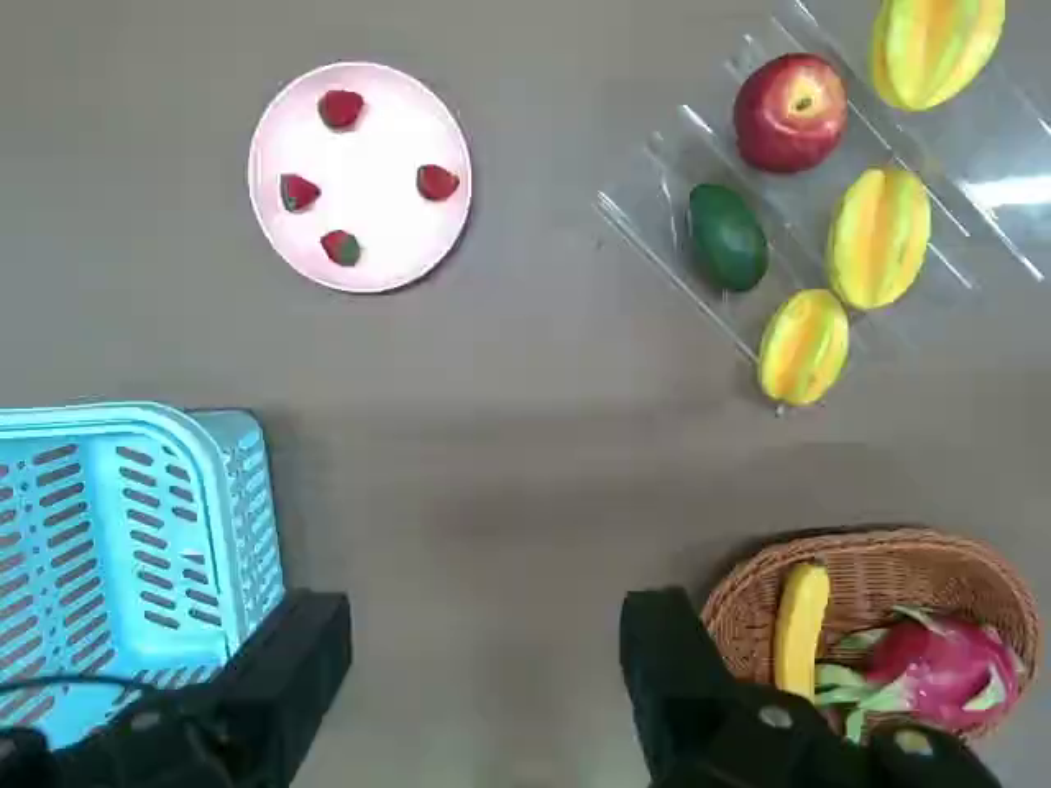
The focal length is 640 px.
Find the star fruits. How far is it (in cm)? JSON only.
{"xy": [802, 345], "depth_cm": 54.0}
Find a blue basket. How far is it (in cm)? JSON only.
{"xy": [117, 542], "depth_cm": 63.0}
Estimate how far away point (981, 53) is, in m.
0.396
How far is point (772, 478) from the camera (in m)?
0.648
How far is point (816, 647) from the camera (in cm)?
67.2
